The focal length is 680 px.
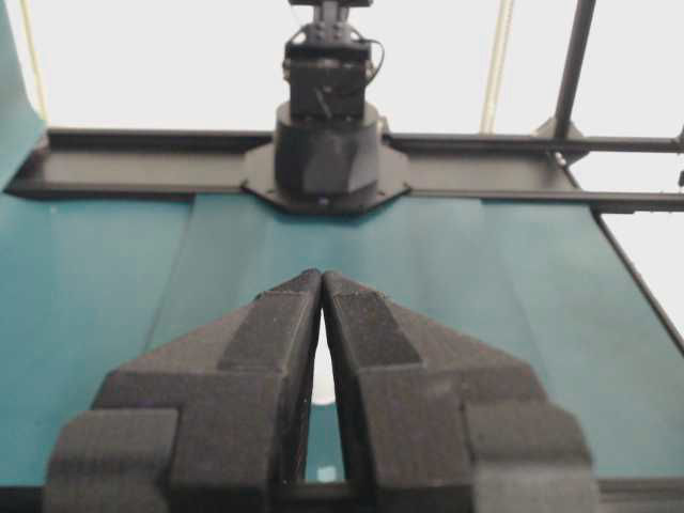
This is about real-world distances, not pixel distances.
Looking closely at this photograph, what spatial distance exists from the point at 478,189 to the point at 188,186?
1.063ft

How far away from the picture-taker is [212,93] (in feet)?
3.228

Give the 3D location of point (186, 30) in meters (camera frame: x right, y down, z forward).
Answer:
(-0.197, -0.306, 0.936)

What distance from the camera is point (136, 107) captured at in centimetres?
99.0

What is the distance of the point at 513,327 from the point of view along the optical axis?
54.9 cm

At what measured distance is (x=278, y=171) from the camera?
74.8 cm

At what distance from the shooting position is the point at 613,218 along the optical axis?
29.54 inches

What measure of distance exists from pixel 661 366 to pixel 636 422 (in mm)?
74

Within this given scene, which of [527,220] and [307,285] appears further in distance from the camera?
[527,220]

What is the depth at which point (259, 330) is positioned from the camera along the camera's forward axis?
0.114 meters

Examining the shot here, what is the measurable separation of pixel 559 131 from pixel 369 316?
0.866 m

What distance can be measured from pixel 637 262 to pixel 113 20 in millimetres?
728

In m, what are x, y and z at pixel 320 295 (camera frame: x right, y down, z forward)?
(-0.002, 0.010, 0.151)

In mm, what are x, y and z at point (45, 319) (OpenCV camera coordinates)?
(-232, 55, 554)

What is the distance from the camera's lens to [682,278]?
2.145ft

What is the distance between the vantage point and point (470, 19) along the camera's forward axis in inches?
37.27

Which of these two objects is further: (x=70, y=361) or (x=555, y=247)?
(x=555, y=247)

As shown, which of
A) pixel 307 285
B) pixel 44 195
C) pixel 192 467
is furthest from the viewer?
pixel 44 195

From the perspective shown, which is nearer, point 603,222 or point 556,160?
point 603,222

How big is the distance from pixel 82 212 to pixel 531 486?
27.61 inches

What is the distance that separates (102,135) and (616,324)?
0.638m

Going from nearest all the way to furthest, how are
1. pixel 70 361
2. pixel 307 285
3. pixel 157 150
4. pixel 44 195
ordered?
1. pixel 307 285
2. pixel 70 361
3. pixel 44 195
4. pixel 157 150

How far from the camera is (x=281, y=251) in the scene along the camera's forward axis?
643mm
